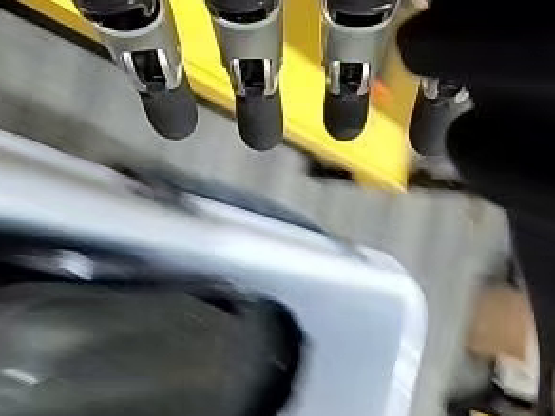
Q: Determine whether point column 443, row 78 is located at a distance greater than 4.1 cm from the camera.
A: Yes
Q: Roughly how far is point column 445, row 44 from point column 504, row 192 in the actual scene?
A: The distance is about 1.8 cm.
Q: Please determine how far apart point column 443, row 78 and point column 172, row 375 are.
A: Estimated: 26.0 cm.
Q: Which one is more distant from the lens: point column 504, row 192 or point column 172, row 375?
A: My answer is point column 172, row 375.
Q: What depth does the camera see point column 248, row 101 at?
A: Roughly 18.0 cm from the viewpoint.
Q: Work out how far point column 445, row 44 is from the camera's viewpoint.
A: Around 6.4 cm.
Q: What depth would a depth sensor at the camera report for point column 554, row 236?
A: Approximately 6.5 cm.
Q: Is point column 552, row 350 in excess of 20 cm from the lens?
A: No
